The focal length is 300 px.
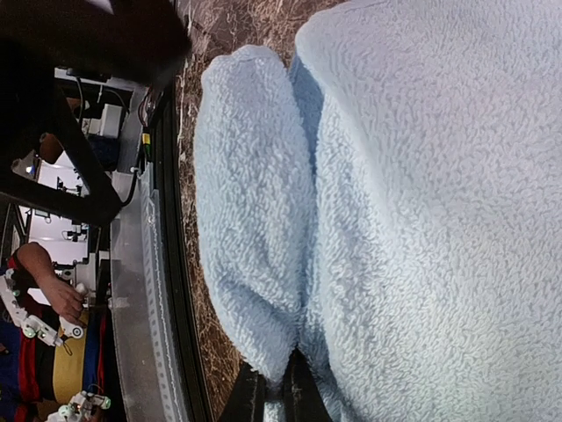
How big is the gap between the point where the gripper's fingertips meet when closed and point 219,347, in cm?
8.1

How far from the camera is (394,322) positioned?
62 millimetres

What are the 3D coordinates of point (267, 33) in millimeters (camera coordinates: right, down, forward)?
(-3, -101, 150)

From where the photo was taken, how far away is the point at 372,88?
70mm

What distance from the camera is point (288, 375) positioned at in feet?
0.254

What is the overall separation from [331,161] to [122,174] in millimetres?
561

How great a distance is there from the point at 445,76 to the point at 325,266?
0.056 m

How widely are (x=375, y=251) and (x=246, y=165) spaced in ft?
0.133

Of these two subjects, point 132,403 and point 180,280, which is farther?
point 132,403

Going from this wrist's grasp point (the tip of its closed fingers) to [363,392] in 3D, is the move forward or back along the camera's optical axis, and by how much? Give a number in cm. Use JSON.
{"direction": "back", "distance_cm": 3.1}

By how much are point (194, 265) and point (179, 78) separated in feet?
0.658

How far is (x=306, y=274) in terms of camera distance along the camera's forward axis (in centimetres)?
8.1

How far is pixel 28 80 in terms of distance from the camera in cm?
9.5

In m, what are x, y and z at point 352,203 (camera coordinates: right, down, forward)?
(0.020, -0.002, 0.073)

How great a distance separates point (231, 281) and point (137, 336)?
1.126 ft

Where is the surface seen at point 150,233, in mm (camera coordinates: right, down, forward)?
(-128, 23, 297)

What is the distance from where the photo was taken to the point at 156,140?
1.084ft

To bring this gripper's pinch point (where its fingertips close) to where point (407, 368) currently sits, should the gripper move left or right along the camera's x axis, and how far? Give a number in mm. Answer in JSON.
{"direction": "right", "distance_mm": 30}

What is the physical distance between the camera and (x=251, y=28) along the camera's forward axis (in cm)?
16.8

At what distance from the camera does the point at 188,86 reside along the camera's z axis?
0.257 meters

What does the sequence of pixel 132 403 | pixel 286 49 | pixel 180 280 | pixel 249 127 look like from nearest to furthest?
pixel 249 127, pixel 286 49, pixel 180 280, pixel 132 403

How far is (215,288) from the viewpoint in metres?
0.082

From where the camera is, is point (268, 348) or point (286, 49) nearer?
point (268, 348)

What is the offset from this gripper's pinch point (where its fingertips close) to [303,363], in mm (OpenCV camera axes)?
(9, -7, -12)

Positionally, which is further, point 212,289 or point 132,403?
point 132,403

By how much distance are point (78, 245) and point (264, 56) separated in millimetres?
3396

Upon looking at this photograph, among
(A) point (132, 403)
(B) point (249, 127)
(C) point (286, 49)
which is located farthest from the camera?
(A) point (132, 403)
